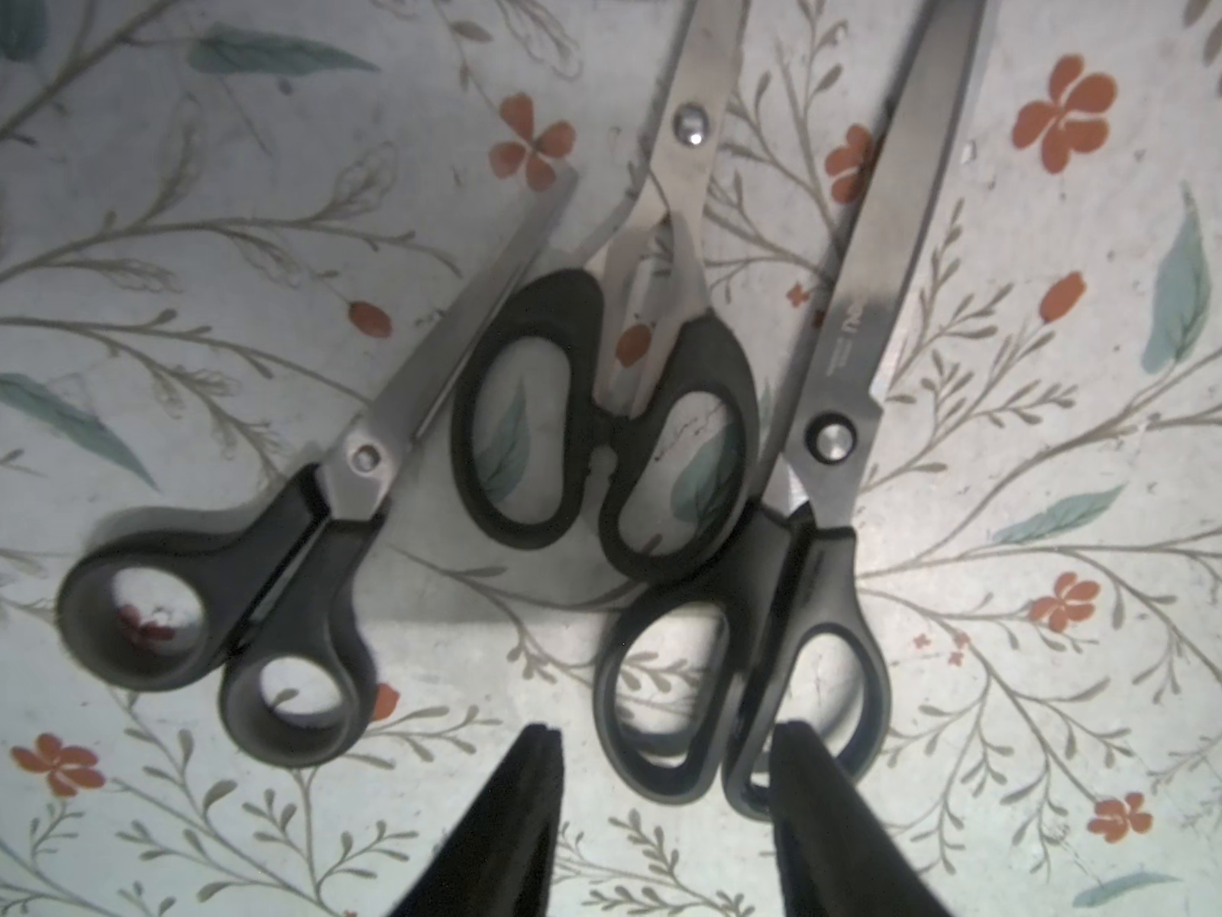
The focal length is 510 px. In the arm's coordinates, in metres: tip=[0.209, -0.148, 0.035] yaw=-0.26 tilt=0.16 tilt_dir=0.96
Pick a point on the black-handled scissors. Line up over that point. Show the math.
Black-handled scissors: at (779, 578)
Spot straight below the gripper: (653, 649)
Offset right in the picture ~ 0.025 m
Offset up in the picture ~ 0.021 m
Picture right, in the arm's axes = (cos(yaw), sin(yaw)) = (cos(-0.26), sin(-0.26)) = (0.966, -0.257)
Picture up, in the arm's axes = (-sin(yaw), cos(yaw)) = (0.257, 0.966)
Move = offset right * picture right + offset up * picture up = 0.025 * (0.966, -0.257) + 0.021 * (0.257, 0.966) = (0.030, 0.014) m
Goal = tip + move = (0.209, -0.148) + (0.030, 0.014) = (0.239, -0.134) m
Length of the move = sqrt(0.030**2 + 0.014**2) = 0.033 m
Lined up already (within 0.02 m)? 0.033 >= 0.02, so no
